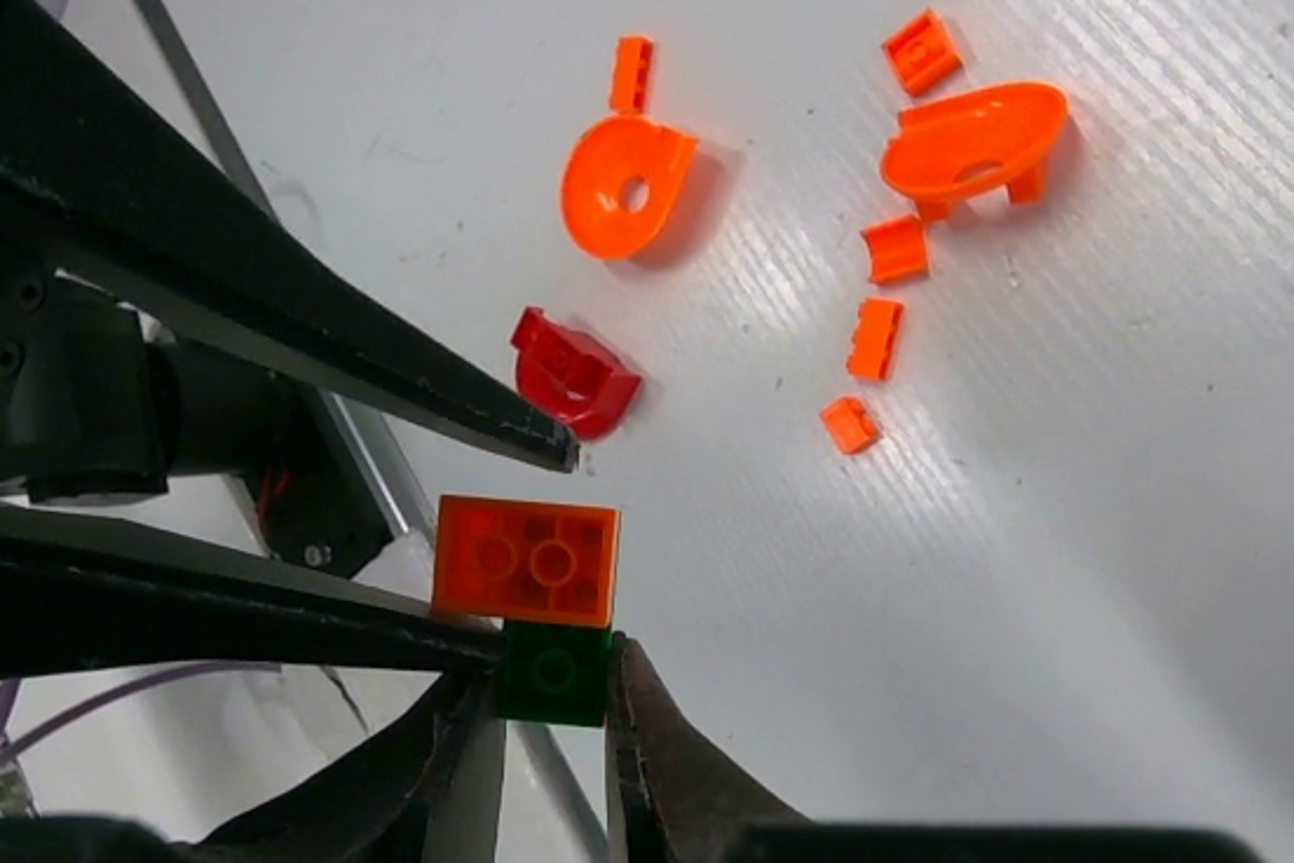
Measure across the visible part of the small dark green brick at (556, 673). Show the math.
Real size ≈ 1.5 cm
Endpoints: (501, 669), (606, 678)
Size in the image = √((606 − 501)² + (678 − 669)²) = 105 px
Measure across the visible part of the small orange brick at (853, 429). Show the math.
Real size ≈ 1.8 cm
Endpoints: (834, 401), (865, 448)
Size in the image = √((865 − 834)² + (448 − 401)²) = 56 px
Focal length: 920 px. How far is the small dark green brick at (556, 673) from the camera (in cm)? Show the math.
Depth = focal length × real size / size in the image = 920 × 1.5 / 105 = 13.1 cm
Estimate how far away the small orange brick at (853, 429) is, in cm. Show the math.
Depth = focal length × real size / size in the image = 920 × 1.8 / 56 = 29.6 cm
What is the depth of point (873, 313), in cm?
27.8
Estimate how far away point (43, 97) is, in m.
0.077
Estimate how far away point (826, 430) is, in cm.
29.8
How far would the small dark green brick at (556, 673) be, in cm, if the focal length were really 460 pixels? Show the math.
Depth = focal length × real size / size in the image = 460 × 1.5 / 105 = 6.6 cm
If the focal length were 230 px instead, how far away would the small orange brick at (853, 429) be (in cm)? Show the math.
Depth = focal length × real size / size in the image = 230 × 1.8 / 56 = 7.4 cm
